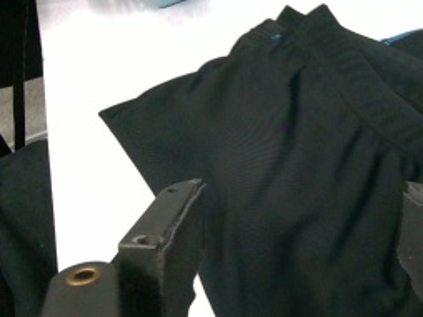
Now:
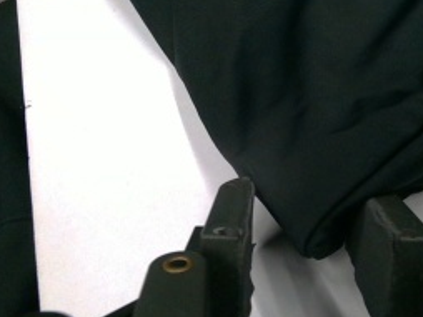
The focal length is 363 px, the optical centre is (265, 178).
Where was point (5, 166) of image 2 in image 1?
[29, 311]
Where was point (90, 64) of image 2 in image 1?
[113, 236]
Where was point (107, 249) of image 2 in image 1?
out of view
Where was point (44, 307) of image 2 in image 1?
out of view
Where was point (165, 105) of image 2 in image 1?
hidden
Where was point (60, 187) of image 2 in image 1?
out of view
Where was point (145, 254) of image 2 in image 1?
out of view
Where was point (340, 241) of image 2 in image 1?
on the gripper
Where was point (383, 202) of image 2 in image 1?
on the gripper
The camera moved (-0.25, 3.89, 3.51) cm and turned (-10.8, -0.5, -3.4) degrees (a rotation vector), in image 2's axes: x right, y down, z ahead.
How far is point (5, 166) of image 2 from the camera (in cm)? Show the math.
In image 1: (29, 311)
Lens distortion: small
Corrected for the turn = (29, 311) rotated by (10.8, 0.5, 3.4) degrees = (39, 224)
Shift in y = 224 − 166 = 58 px
Pixels from centre = 224 − 178 = 46 px
Depth = (focal length × move down − pixels from centre × move ahead) / shift = (363 × 3.89 − 46 × 3.51) / 58 = (1412.07 − 161.46) / 58 = 1250.61 / 58 = 21.6 cm
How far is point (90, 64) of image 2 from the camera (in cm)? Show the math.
In image 1: (113, 236)
Lens distortion: small
Corrected for the turn = (113, 236) rotated by (10.8, 0.5, 3.4) degrees = (117, 158)
Shift in y = 158 − 64 = 94 px
Pixels from centre = 158 − 178 = -20 px
Depth = (focal length × move down − pixels from centre × move ahead) / shift = (363 × 3.89 − (-20) × 3.51) / 94 = (1412.07 − (-70.2)) / 94 = 1482.27 / 94 = 15.8 cm
